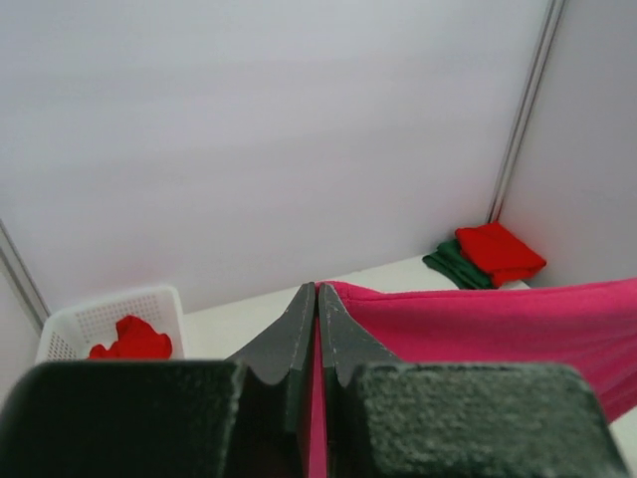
[INFO] d(the spot at (x=312, y=169), the cloth at (x=478, y=324)): 74.3 cm
[INFO] straight-line distance the spot at (x=347, y=110) to the spot at (x=443, y=113): 25.5 cm
[INFO] the spot at (x=277, y=281) depth (from camera): 100.9 cm
[INFO] the cloth at (x=478, y=324) range from camera: 16.4 cm
[INFO] the spot at (x=552, y=278) camera distance: 106.2 cm
[INFO] the spot at (x=312, y=169) or the spot at (x=416, y=315) farther away: the spot at (x=312, y=169)
